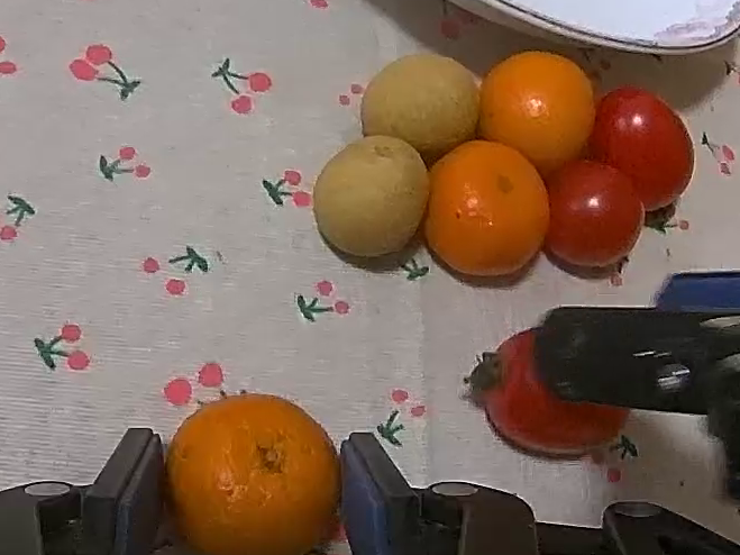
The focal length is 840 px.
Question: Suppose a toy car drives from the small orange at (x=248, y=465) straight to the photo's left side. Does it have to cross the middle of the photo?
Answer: no

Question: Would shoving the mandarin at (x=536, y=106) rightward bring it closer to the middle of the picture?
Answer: no

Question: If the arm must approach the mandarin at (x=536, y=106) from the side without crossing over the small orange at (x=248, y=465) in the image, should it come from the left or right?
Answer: right

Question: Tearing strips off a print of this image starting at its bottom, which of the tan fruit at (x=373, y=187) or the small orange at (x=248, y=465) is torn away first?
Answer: the small orange

